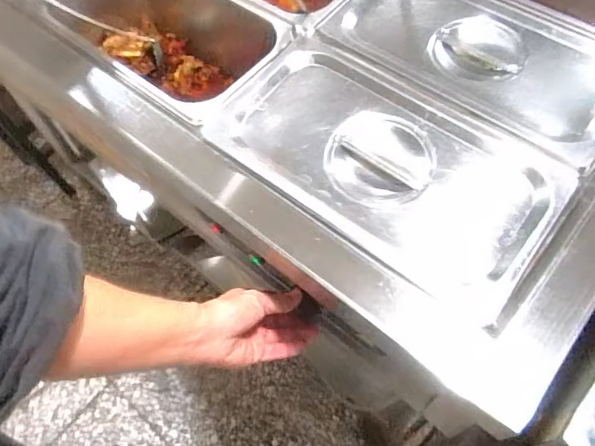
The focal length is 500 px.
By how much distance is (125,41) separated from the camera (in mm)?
713

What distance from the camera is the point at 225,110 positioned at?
20.10 inches

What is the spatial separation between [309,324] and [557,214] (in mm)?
267

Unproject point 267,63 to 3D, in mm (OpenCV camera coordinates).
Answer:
(-33, -175, 546)

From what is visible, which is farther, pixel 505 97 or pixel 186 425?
pixel 186 425

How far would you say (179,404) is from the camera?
113.8 cm

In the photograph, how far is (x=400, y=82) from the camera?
1.712 feet

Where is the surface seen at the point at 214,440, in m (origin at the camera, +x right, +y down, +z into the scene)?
(-0.182, 0.479, 1.098)

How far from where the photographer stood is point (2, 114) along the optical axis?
1.166 m

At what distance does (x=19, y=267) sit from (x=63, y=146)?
106.3 cm

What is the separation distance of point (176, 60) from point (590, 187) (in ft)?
1.833

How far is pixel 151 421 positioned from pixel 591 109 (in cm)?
104.9

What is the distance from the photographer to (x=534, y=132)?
0.488 metres

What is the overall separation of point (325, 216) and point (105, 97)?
28.4 centimetres

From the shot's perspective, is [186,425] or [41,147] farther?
[41,147]

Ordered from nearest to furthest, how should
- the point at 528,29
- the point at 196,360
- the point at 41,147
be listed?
the point at 196,360 < the point at 528,29 < the point at 41,147

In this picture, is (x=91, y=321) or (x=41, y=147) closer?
(x=91, y=321)

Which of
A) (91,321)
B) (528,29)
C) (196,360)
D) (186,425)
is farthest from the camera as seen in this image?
(186,425)

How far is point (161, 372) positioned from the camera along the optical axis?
116.5cm

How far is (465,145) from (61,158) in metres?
1.107

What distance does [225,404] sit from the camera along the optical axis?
112.8 centimetres

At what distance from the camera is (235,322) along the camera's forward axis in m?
0.468

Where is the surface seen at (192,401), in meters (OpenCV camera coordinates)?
(-0.240, 0.408, 1.136)
